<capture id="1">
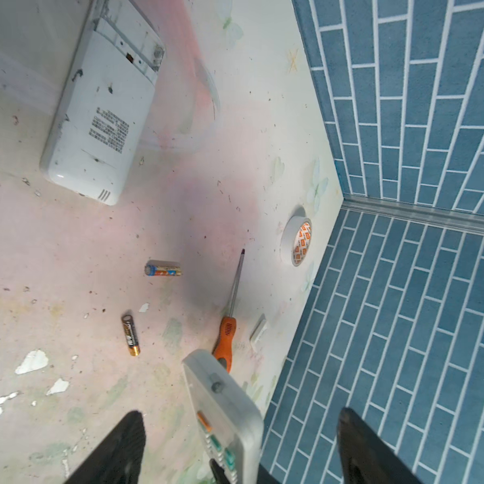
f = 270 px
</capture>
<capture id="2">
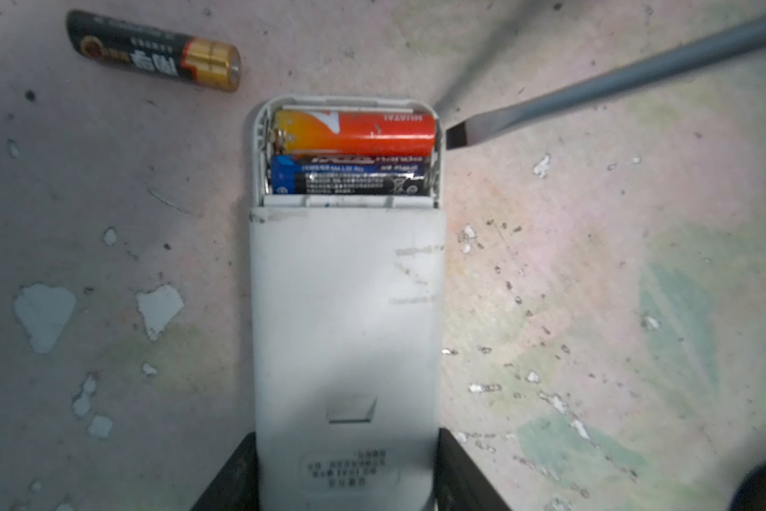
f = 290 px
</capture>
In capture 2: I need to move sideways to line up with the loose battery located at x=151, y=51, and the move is 51 mm left.
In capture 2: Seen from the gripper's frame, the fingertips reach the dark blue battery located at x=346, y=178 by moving 1 mm right, 74 mm up and 18 mm forward.
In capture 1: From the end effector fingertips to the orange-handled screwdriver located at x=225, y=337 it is 321 mm.
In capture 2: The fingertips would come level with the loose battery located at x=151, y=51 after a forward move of 35 mm.
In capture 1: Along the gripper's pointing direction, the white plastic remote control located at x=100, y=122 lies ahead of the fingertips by 152 mm.
